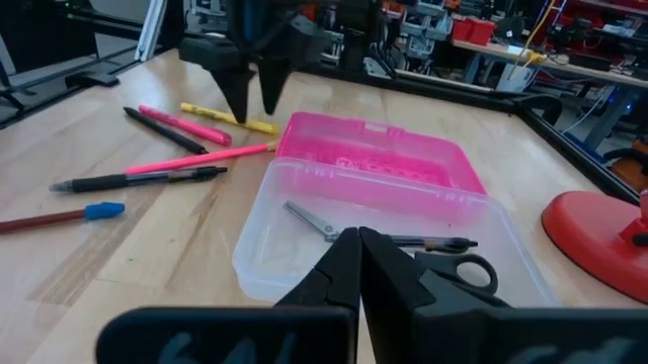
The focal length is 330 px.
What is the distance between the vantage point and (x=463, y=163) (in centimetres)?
37.7

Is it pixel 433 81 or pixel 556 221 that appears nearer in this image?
pixel 556 221

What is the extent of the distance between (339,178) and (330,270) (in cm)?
23.0

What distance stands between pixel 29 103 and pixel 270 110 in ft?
0.879

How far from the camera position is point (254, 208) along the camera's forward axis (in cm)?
24.1

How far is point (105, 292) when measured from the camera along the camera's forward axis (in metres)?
0.203

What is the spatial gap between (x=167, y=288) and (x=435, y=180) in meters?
0.298

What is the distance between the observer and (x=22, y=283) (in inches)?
7.81

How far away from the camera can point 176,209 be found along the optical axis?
273 mm

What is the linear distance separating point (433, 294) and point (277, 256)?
0.655 ft

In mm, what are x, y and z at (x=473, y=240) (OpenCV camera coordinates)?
(138, 53, 308)

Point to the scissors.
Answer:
(435, 264)

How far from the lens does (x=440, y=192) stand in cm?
30.5

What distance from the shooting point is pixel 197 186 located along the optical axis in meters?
0.303

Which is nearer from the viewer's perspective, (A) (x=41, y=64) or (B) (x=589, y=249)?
(B) (x=589, y=249)

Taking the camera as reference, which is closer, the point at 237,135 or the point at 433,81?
the point at 237,135

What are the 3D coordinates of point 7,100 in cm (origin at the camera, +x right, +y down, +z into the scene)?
(-34.3, -8.9, 35.2)

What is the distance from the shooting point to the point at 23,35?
2125mm
